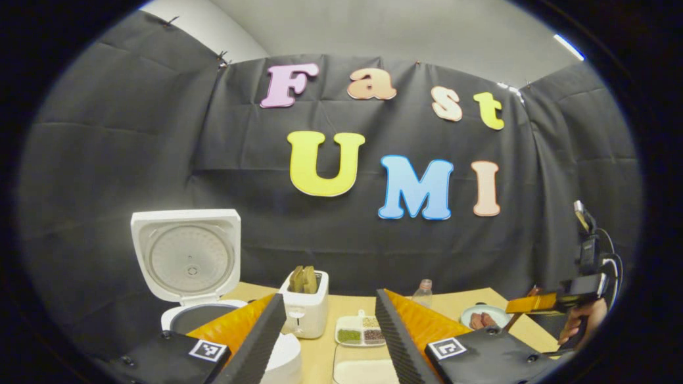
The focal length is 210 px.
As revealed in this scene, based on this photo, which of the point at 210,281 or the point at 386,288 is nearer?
the point at 210,281

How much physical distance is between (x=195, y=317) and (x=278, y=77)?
4.110ft

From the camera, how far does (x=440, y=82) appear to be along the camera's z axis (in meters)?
0.945

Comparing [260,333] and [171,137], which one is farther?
[171,137]

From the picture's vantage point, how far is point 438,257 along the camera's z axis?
914 millimetres

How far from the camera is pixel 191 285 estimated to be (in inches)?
14.04

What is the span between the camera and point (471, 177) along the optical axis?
0.922 meters

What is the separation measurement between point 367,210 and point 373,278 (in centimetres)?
38.1

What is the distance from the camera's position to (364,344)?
0.446m

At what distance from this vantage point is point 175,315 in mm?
267

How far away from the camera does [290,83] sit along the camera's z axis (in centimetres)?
97.7

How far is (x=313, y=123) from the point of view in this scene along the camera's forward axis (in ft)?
3.141

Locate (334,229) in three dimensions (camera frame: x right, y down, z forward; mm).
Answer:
(-32, 190, 932)

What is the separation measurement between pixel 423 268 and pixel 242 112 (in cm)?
129.5

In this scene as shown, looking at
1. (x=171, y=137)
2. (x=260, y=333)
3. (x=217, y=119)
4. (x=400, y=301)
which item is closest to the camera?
(x=260, y=333)

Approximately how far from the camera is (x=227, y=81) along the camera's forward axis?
0.969 metres

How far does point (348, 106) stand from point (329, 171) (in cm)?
38.8

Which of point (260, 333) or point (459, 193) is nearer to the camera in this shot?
point (260, 333)

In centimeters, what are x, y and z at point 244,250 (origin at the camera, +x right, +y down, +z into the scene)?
(-47.7, 32.5, 92.3)

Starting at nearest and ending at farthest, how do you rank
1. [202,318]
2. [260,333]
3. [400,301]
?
[260,333] < [400,301] < [202,318]

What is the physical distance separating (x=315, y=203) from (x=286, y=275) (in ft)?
1.424

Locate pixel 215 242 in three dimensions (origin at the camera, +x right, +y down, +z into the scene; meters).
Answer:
(-0.283, 0.127, 0.401)

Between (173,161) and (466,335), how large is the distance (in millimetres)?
1142
